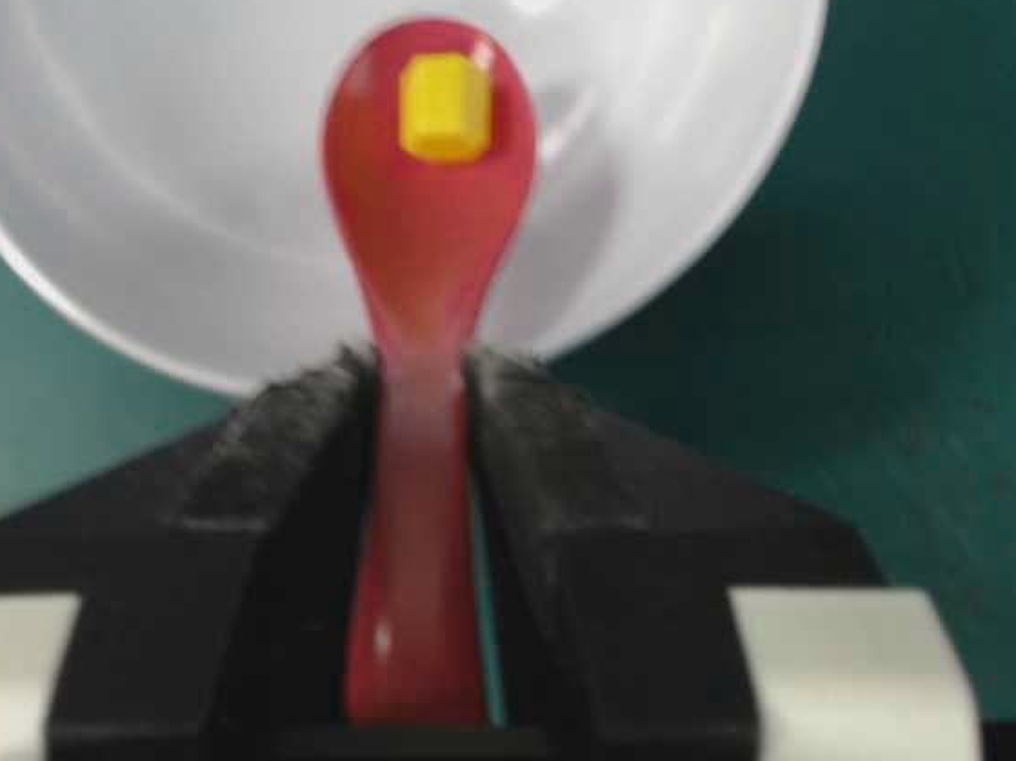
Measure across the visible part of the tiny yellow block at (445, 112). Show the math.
Actual size: about 1.8 cm
Edge pixels: (444, 164), (448, 53)
Apparent size = sqrt((448 - 444)^2 + (164 - 53)^2) = 111 px
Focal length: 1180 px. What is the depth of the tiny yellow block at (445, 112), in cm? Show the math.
Distance = focal length * actual size / apparent size = 1180 * 1.8 / 111 = 19.1 cm
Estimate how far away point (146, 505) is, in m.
0.10
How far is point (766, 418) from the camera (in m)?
0.23
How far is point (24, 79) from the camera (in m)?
0.23
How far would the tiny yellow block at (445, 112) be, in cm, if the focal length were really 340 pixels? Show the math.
Distance = focal length * actual size / apparent size = 340 * 1.8 / 111 = 5.5 cm
